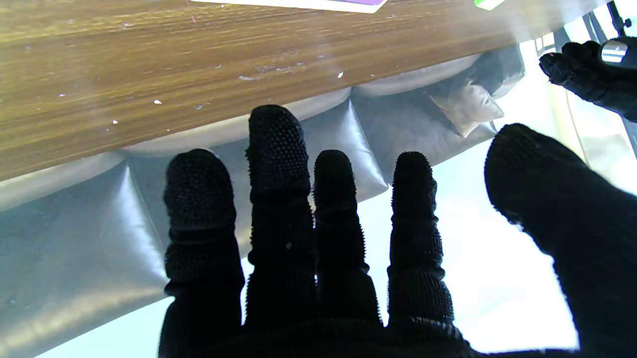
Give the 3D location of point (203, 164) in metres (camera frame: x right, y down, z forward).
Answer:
(-0.035, -0.004, 0.079)

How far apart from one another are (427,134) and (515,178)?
0.583m

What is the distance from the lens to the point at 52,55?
0.542 ft

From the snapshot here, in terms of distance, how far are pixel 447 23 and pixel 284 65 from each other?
0.239m

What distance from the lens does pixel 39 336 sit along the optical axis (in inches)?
12.93

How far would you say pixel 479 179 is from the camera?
26.12 inches

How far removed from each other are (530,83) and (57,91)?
106.0 centimetres

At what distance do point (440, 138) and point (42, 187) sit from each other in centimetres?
69.9

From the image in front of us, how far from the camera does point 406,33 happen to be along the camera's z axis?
1.156 ft

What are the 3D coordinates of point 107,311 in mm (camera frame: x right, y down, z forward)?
(-291, 180, 359)

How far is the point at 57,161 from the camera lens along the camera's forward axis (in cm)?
32.2

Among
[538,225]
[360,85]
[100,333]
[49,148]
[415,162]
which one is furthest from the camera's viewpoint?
[360,85]

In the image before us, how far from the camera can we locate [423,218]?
0.422 feet

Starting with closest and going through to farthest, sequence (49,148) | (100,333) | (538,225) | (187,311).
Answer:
(538,225)
(187,311)
(49,148)
(100,333)

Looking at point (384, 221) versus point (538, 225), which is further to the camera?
point (384, 221)

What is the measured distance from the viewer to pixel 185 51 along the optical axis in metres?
0.214

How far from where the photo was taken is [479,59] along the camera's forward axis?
2.263ft

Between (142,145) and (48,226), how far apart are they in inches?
6.21

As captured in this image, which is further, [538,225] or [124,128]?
[124,128]

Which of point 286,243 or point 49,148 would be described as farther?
point 49,148

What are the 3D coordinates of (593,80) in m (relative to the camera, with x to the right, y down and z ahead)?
(0.237, -0.085, 0.235)

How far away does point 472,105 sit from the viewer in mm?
675

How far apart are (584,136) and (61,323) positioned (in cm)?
134.0
